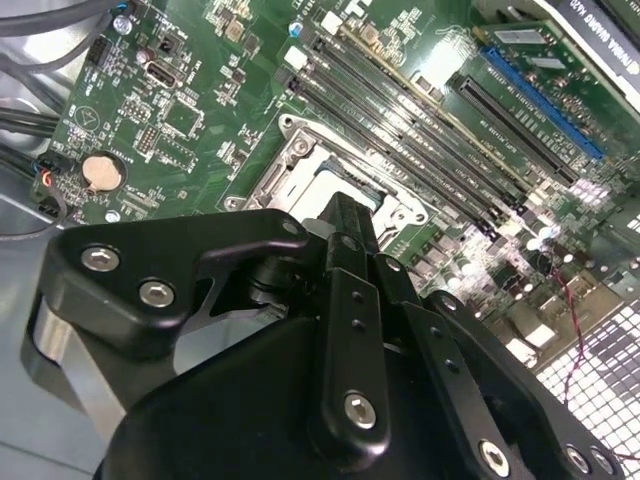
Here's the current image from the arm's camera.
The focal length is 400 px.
| the spot at <25, 351> camera range | 8 cm |
| depth excess of the spot at <626, 321> over the spot at <419, 331> | 13 cm |
| the spot at <25, 351> → the spot at <626, 321> length | 28 cm |
